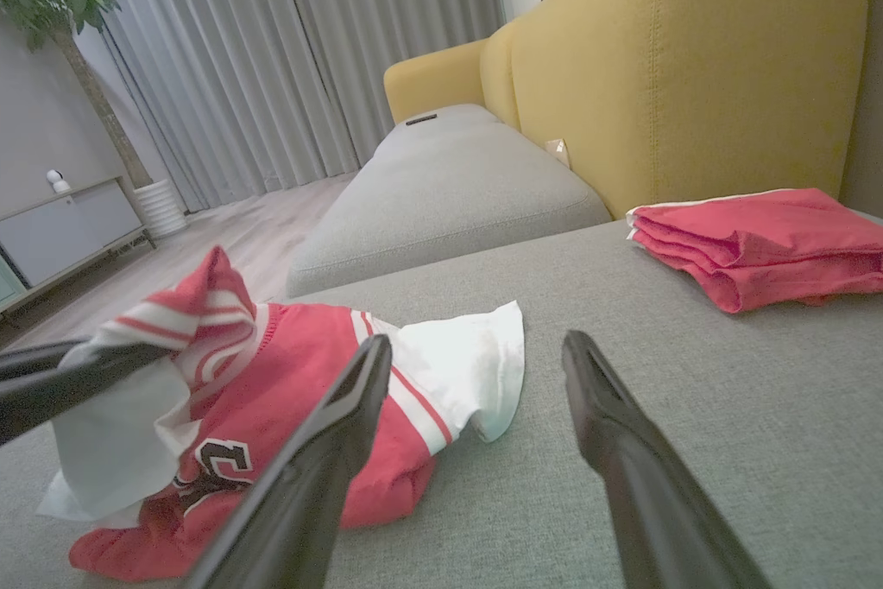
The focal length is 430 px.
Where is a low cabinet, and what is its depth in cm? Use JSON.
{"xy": [47, 236], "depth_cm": 204.3}
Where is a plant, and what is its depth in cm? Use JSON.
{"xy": [30, 3], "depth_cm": 224.5}
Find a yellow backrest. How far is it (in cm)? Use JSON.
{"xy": [677, 71], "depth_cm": 51.4}
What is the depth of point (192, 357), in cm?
19.9
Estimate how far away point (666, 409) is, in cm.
21.5
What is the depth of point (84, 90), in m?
2.705
